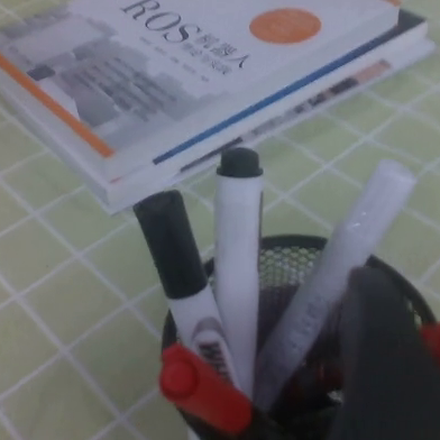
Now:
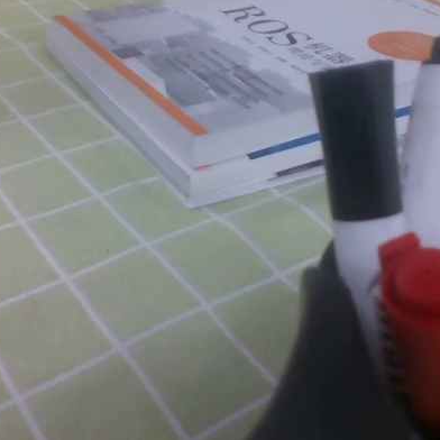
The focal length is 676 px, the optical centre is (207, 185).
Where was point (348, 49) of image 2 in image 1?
[232, 39]
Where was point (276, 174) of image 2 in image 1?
[180, 170]
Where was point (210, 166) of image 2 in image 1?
[122, 177]
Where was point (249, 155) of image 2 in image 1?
[154, 160]
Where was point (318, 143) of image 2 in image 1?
[212, 136]
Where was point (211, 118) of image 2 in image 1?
[117, 136]
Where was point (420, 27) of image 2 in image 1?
[296, 1]
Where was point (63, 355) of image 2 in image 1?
[22, 361]
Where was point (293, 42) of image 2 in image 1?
[185, 37]
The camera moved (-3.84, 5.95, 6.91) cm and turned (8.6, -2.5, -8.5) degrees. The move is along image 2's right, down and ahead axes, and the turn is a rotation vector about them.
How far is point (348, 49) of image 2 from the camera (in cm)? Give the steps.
Same point in image 1: (232, 39)
Lens distortion: small
Without the rotation = (232, 39) rotated by (-8.6, 2.5, 8.5) degrees = (274, 149)
Disparity in y = 149 - 49 = 100 px
Pixels from centre = 149 - 185 = -36 px
Depth = (focal length * move down - pixels from centre * move ahead) / disparity = (676 * 5.95 - (-36) * 6.91) / 100 = (4022.2 - (-248.76)) / 100 = 4270.96 / 100 = 42.7 cm
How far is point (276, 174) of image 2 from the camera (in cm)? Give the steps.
Same point in image 1: (180, 170)
Lens distortion: small
Without the rotation = (180, 170) rotated by (-8.6, 2.5, 8.5) degrees = (204, 270)
Disparity in y = 270 - 174 = 96 px
Pixels from centre = 270 - 185 = 85 px
Depth = (focal length * move down - pixels from centre * move ahead) / disparity = (676 * 5.95 - 85 * 6.91) / 96 = (4022.2 - 587.35) / 96 = 3434.85 / 96 = 35.8 cm
